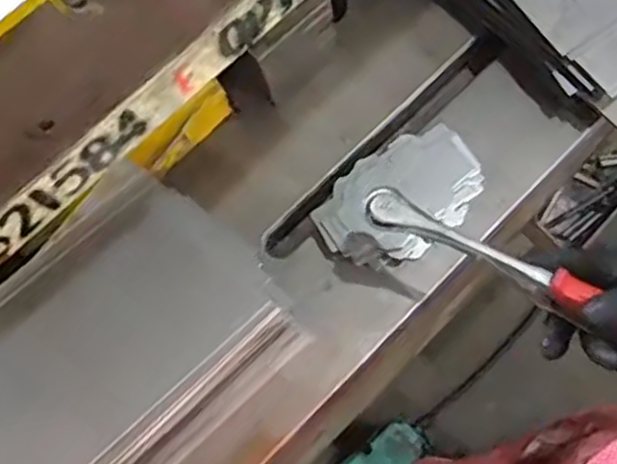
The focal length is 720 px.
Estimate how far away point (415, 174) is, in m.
0.548
